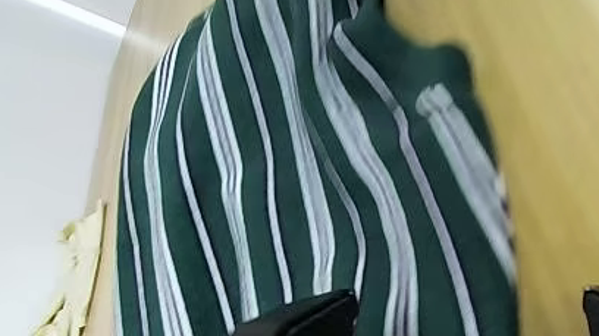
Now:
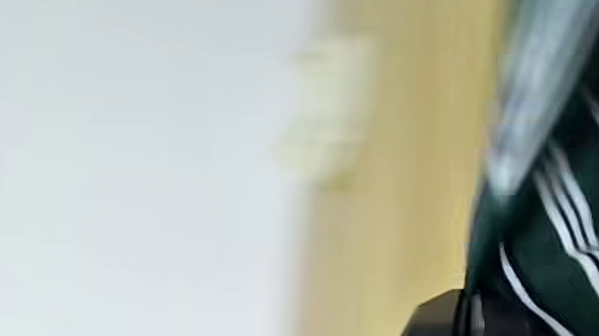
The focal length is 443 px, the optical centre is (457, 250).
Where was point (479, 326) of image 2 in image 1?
on the gripper
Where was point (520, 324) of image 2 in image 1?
on the gripper
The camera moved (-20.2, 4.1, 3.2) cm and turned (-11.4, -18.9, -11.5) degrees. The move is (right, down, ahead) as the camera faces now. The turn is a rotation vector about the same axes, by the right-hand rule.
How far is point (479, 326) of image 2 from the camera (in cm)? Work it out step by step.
In image 1: it moves with the camera, so can't triangulate
Estimated depth ≈ 7.6 cm
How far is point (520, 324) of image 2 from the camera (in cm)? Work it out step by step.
In image 1: it moves with the camera, so can't triangulate
Estimated depth ≈ 7.7 cm
